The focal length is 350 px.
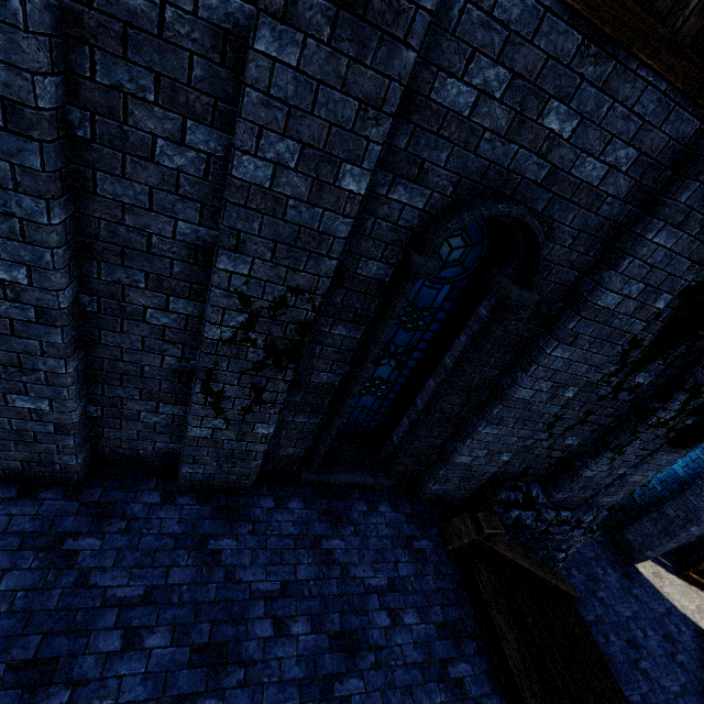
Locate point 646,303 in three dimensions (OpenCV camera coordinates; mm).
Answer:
(3331, -554, 3984)

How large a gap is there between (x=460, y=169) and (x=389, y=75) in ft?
3.36

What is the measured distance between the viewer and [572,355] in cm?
435

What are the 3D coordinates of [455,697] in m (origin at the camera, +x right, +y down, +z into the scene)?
(1.22, 4.07, 4.14)

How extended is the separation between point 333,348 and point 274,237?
154 centimetres

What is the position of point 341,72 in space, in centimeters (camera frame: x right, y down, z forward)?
(-7, -180, 226)

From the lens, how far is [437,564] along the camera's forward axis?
534 centimetres

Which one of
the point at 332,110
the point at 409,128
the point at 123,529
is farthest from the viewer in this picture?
the point at 123,529

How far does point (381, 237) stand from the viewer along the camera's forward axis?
10.8ft

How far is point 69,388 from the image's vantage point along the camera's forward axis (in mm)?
3492

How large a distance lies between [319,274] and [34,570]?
13.9 feet

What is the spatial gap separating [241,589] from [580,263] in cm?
538

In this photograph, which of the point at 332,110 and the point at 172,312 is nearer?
the point at 332,110

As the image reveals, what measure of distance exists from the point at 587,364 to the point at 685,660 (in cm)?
1072

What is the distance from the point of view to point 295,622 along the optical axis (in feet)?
13.5

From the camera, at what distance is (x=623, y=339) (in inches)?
170

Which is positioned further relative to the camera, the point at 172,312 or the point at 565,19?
the point at 172,312

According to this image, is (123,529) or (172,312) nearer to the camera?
(172,312)

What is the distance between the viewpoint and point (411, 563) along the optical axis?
5.21 metres

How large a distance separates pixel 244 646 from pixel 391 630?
1.80 meters

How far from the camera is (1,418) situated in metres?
3.56

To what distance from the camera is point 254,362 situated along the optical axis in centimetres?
363

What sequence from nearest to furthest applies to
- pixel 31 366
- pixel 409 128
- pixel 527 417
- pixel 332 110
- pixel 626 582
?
pixel 332 110 < pixel 409 128 < pixel 31 366 < pixel 527 417 < pixel 626 582
